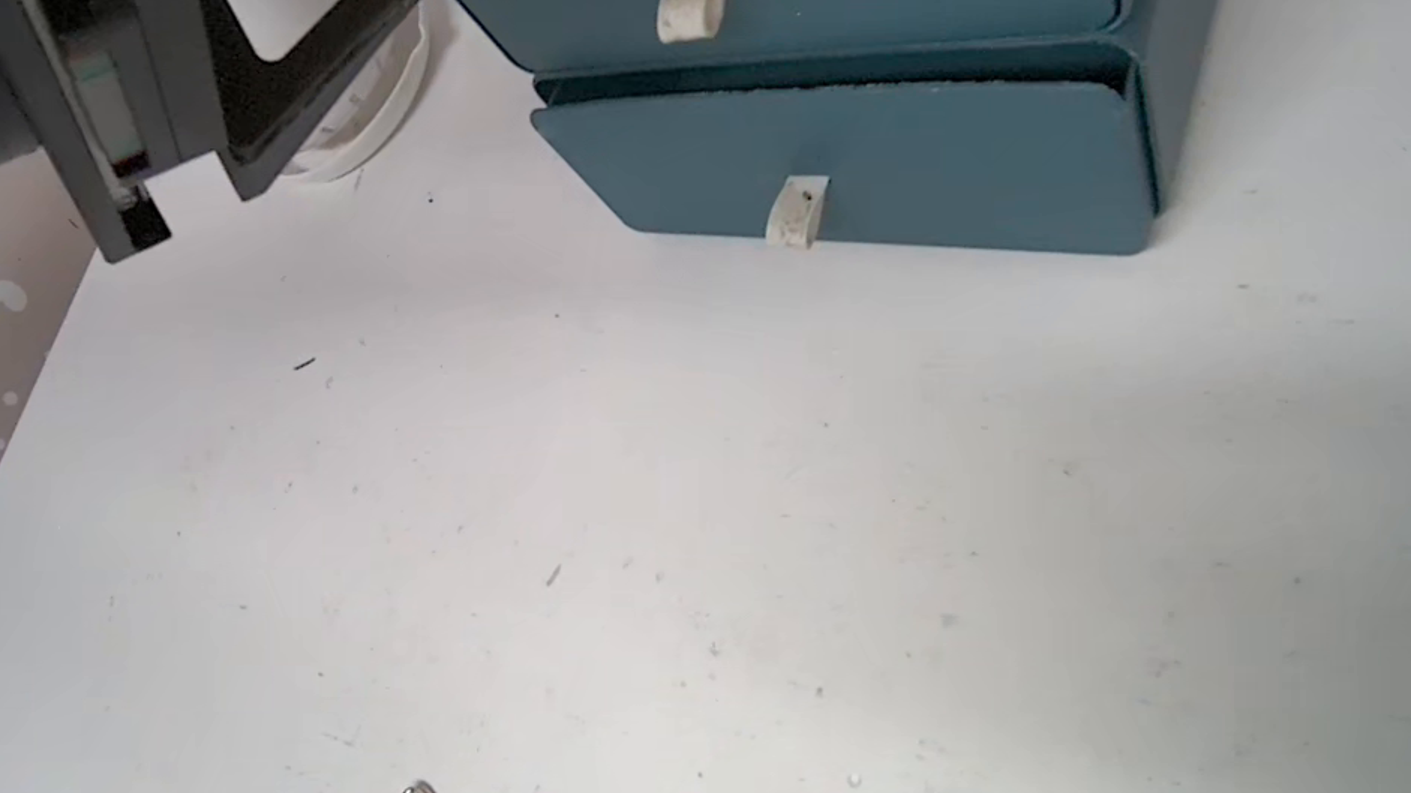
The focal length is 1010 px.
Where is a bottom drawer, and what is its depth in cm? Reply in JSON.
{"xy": [975, 165], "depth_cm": 27.3}
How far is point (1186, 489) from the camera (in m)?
0.260
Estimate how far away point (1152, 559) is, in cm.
25.8
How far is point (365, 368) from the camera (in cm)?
45.1
